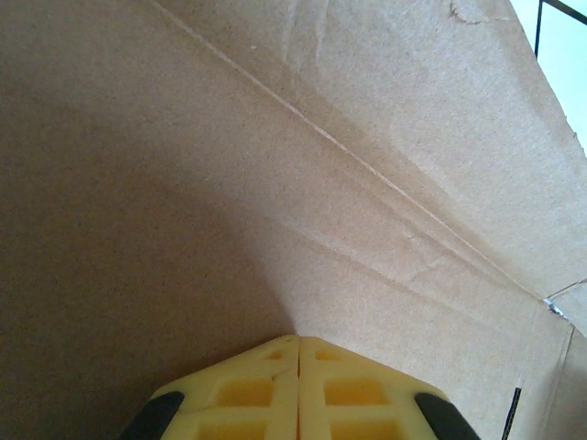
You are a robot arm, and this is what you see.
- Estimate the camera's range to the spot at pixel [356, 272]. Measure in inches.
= 4.2
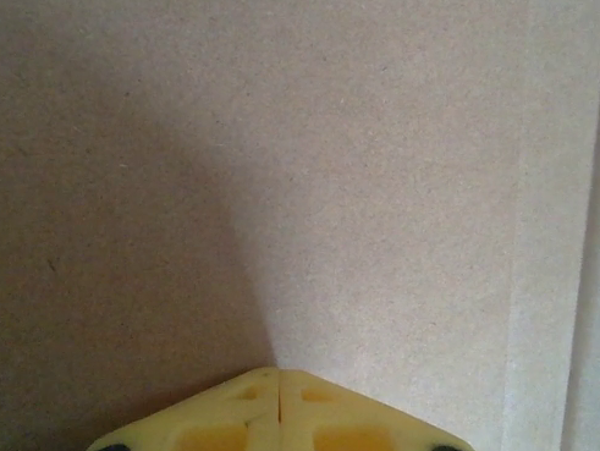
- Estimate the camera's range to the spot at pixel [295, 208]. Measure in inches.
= 3.7
